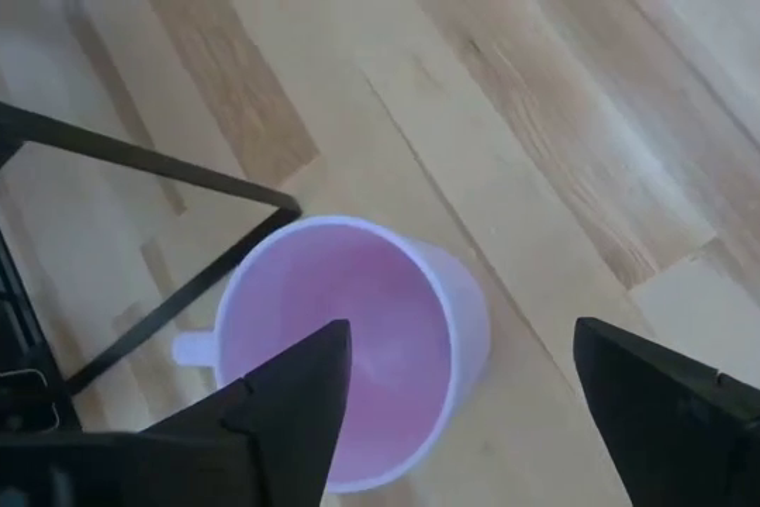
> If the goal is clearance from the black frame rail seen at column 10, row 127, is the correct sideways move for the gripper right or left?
Right
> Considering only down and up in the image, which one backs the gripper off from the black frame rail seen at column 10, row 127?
Down
